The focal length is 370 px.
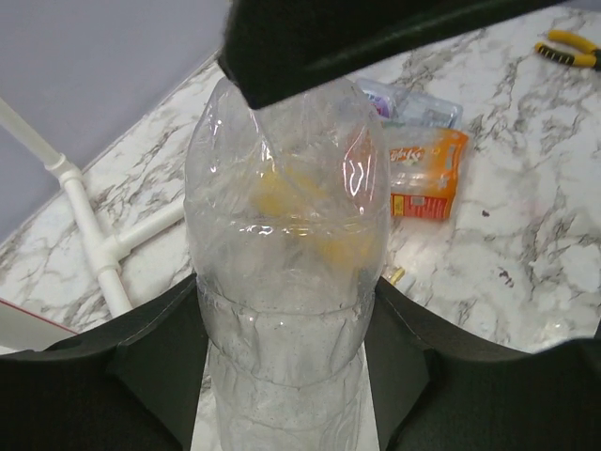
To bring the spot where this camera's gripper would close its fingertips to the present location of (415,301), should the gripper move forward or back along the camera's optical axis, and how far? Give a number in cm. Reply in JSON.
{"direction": "forward", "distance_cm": 25.1}

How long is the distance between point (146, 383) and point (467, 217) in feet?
1.410

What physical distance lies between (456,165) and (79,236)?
51.6cm

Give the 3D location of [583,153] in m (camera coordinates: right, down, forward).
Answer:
(0.354, -0.097, 0.460)

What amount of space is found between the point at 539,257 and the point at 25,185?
70.5 cm

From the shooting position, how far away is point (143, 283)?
0.470m

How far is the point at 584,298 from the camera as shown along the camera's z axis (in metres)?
0.371

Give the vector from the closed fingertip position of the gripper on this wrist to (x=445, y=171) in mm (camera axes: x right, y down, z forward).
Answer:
(158, -81, 242)

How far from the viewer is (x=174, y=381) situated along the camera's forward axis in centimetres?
10.1

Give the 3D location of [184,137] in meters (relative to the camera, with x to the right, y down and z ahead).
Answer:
(-0.196, -0.152, 0.604)

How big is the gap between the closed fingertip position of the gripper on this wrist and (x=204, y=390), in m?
0.298

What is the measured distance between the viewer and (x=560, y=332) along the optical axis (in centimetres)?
35.9

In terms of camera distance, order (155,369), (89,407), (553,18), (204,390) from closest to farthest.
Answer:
(89,407) → (155,369) → (204,390) → (553,18)

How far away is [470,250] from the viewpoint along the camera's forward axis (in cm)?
41.9

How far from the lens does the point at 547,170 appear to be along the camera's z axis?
455mm

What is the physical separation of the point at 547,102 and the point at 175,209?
1.767 feet

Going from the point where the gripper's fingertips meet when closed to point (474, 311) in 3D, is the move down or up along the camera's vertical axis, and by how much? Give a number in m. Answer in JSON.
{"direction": "down", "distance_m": 0.066}

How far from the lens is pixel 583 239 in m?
0.403

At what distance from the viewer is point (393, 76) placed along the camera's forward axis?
0.595m

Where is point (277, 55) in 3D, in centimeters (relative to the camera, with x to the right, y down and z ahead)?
(-0.4, -2.9, 6.1)

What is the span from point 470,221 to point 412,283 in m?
0.108

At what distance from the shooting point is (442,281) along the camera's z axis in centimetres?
40.6

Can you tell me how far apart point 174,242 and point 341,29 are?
0.476 meters

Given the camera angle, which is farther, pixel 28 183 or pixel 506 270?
pixel 28 183

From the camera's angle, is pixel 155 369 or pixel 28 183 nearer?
pixel 155 369

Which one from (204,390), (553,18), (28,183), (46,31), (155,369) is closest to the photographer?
(155,369)
